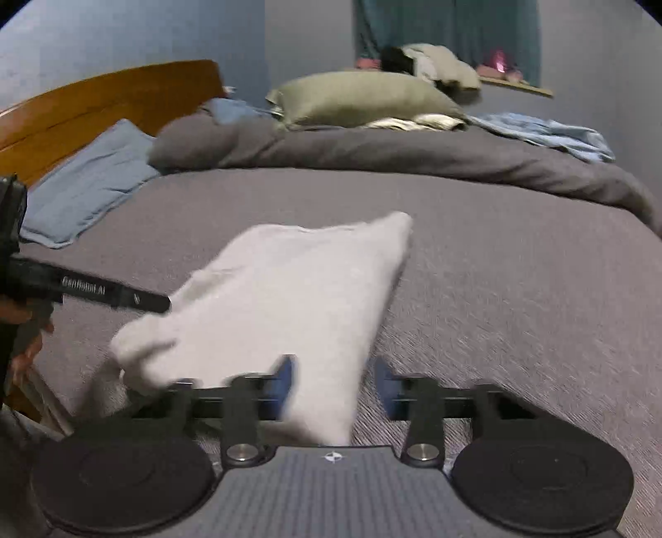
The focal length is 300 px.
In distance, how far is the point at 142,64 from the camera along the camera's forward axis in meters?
1.180

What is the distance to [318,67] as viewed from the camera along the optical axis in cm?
217.0

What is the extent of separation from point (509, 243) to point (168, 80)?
1.901 m

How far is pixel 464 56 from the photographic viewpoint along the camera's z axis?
6.496 ft

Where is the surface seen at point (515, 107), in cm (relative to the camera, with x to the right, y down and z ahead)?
(144.6, -144.4, 180.6)

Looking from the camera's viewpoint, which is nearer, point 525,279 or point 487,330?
point 487,330

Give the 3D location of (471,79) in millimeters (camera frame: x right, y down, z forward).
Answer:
(1041, -1586, 1749)

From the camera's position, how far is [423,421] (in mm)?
70

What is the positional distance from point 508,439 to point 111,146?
1.565 metres

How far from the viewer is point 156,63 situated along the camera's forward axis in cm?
118.6

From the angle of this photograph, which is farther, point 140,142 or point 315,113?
point 140,142

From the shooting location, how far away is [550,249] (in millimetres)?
481

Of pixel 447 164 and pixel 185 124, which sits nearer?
pixel 447 164

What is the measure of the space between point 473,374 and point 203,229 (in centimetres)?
63.6

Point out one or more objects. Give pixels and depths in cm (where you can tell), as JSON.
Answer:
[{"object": "rumpled dark grey duvet", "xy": [414, 148], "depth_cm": 77.6}, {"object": "blue pillow", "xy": [87, 186], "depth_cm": 84.9}, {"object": "garment", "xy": [298, 298]}, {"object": "wooden headboard", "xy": [94, 104]}, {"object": "olive pillow", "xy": [360, 97], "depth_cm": 95.7}]

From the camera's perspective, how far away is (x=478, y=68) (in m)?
1.792

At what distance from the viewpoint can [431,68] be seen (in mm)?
1741

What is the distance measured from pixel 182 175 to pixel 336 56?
1925mm
